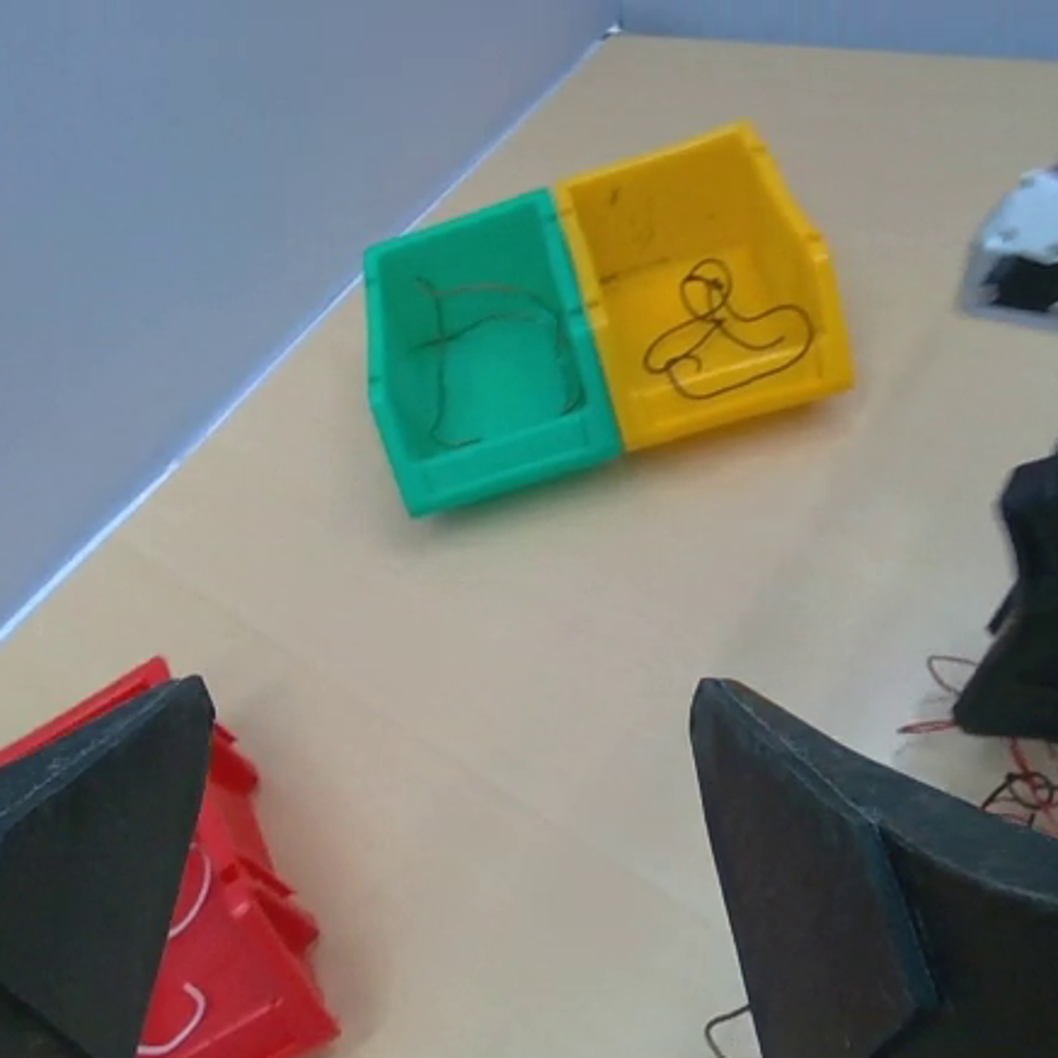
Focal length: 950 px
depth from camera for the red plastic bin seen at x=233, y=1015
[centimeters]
That's 38.4 centimeters.

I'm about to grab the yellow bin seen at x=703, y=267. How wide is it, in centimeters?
Around 11.9 centimeters across.

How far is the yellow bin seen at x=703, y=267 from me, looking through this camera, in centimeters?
I'd say 58.3 centimeters.

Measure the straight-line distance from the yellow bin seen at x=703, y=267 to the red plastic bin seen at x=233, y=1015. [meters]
Looks like 0.486 meters.

